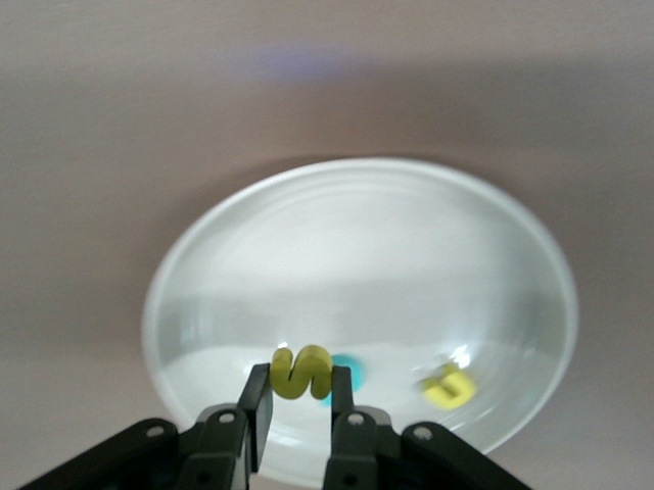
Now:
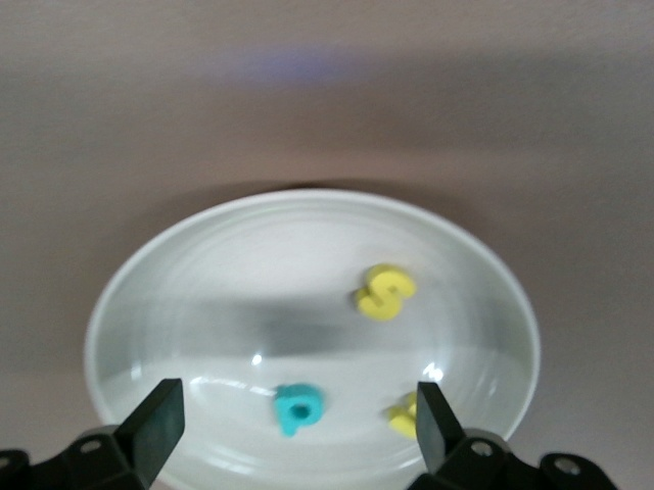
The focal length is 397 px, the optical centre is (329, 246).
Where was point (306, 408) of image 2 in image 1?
hidden
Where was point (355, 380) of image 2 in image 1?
[390, 355]
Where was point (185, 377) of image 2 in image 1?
[232, 358]
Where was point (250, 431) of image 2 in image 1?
[293, 406]
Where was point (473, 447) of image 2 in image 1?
on the gripper
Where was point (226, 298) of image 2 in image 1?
[270, 283]
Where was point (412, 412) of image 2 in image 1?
[445, 383]
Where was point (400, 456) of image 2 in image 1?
hidden
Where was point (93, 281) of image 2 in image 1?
[145, 271]
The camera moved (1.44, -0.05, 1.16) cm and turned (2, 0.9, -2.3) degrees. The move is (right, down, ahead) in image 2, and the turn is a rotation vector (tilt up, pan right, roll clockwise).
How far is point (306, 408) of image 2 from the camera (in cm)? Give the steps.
In image 1: hidden, so can't triangulate
Depth ~ 20.6 cm
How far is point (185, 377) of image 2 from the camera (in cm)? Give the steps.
In image 1: (232, 358)
Lens distortion: small
Corrected for the turn = (232, 358) rotated by (-2, -0.9, 2.3) degrees = (220, 369)
Disparity in x = 220 - 185 = 35 px
Pixels from centre = 220 - 329 = -109 px
Depth = (focal length * move right - pixels from centre * move ahead) / disparity = (397 * 1.44 - (-109) * 1.16) / 35 = (571.68 - (-126.44)) / 35 = 698.12 / 35 = 19.9 cm
